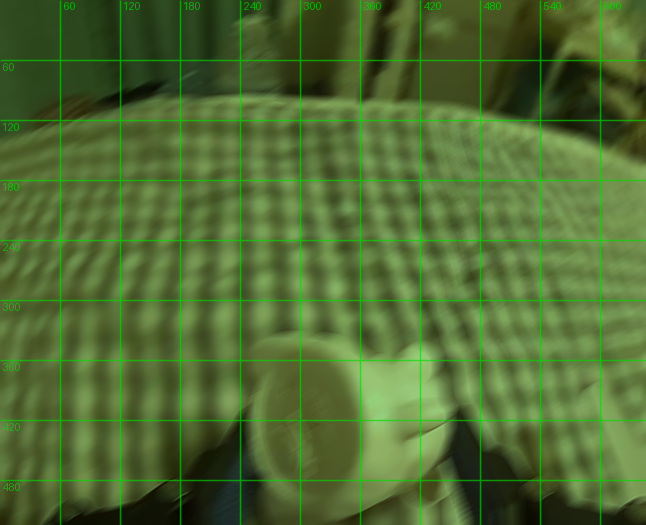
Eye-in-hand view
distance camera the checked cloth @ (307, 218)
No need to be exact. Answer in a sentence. I'd say 23 centimeters.
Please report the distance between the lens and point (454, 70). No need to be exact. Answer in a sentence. It's roughly 137 centimeters from the lens.
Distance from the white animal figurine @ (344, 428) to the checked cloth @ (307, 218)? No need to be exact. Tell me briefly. Around 16 centimeters.
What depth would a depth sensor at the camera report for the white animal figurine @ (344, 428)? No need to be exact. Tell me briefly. Roughly 8 centimeters.
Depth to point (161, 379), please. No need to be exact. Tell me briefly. 16 centimeters.
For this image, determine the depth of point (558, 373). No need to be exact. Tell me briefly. Depth: 17 centimeters.
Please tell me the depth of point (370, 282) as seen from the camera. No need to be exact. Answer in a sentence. Point (370, 282) sits about 20 centimeters away.
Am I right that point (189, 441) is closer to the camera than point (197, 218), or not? yes
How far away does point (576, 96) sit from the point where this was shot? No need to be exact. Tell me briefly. 119 centimeters, roughly.
